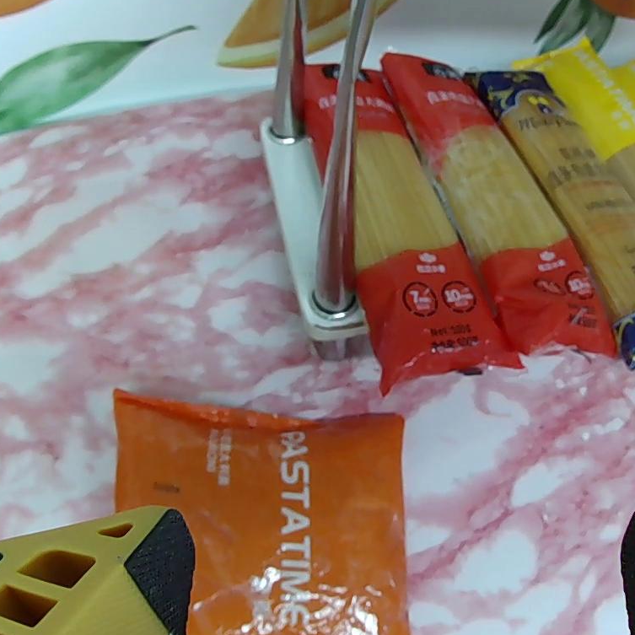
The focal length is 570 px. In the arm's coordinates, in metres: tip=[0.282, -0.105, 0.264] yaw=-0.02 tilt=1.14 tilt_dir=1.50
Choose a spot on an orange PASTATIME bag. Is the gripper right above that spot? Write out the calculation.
Orange PASTATIME bag: pixel (294, 508)
Where the gripper would land: (333, 603)
Error right in the image ≈ -0.022 m
Error up in the image ≈ 0.054 m
Image right, in the arm's axes = (cos(yaw), sin(yaw)) = (cos(-0.02), sin(-0.02)) = (1.000, -0.020)
Image up, in the arm's axes = (-sin(yaw), cos(yaw)) = (0.020, 1.000)
Move = error right × image right + error up × image up = -0.022 × (1.000, -0.020) + 0.054 × (0.020, 1.000) = (-0.021, 0.054) m
Goal = tip + move = (0.282, -0.105) + (-0.021, 0.054) = (0.261, -0.051) m
Length of the move = √((-0.021)² + 0.054²) = 0.058 m
Lined up (within 0.02 m)? 0.058 ≥ 0.02, so no
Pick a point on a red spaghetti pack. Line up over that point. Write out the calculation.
Red spaghetti pack: pixel (534, 274)
Where the gripper would land: (333, 603)
Error right in the image ≈ 0.114 m
Error up in the image ≈ 0.182 m
Image right, in the arm's axes = (cos(yaw), sin(yaw)) = (cos(-0.02), sin(-0.02)) = (1.000, -0.020)
Image up, in the arm's axes = (-sin(yaw), cos(yaw)) = (0.020, 1.000)
Move = error right × image right + error up × image up = 0.114 × (1.000, -0.020) + 0.182 × (0.020, 1.000) = (0.118, 0.180) m
Goal = tip + move = (0.282, -0.105) + (0.118, 0.180) = (0.400, 0.075) m
Length of the move = √(0.118² + 0.180²) = 0.215 m
Already lined up (within 0.02 m)? 0.215 ≥ 0.02, so no
